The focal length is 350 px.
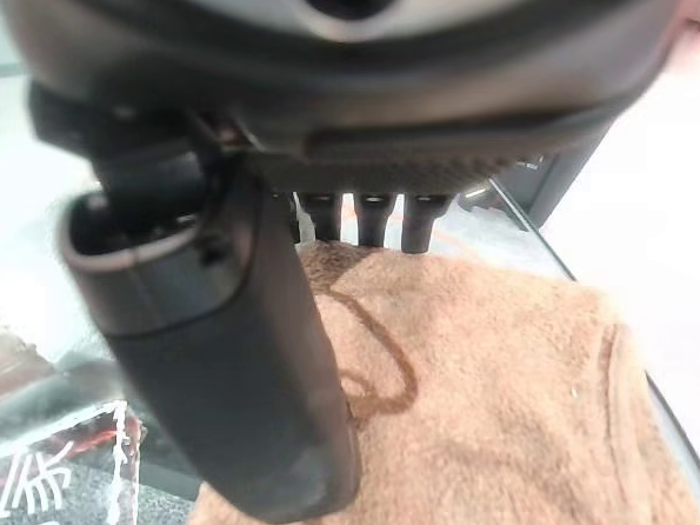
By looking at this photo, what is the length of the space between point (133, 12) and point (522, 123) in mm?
53

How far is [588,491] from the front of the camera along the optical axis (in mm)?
118

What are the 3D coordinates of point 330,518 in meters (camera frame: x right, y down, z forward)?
(-0.006, 0.081, 0.107)

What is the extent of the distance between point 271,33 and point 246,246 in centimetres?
2.8

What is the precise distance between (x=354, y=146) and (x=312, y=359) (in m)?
0.041

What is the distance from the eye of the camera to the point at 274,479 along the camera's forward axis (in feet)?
0.221

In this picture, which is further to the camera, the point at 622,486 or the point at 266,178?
the point at 622,486

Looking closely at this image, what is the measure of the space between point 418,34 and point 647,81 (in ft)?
0.123

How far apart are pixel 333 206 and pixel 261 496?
114 mm

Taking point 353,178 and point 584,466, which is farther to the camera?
point 584,466

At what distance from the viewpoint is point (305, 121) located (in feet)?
0.177

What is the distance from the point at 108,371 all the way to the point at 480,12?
21.5cm

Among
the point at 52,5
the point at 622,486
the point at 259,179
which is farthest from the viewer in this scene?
the point at 622,486

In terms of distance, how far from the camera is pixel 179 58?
45mm

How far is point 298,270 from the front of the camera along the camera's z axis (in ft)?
0.226

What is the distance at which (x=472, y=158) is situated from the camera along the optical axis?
6.2 centimetres

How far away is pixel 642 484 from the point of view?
122 mm

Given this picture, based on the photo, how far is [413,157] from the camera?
6.1cm

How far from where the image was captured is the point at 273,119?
5.3 cm

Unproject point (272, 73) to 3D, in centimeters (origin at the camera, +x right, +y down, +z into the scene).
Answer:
(-1.0, -2.5, 4.8)

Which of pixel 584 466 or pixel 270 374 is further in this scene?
pixel 584 466

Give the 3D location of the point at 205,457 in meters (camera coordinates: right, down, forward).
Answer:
(-0.025, 0.034, 0.059)

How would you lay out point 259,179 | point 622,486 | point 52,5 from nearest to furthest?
point 52,5 → point 259,179 → point 622,486
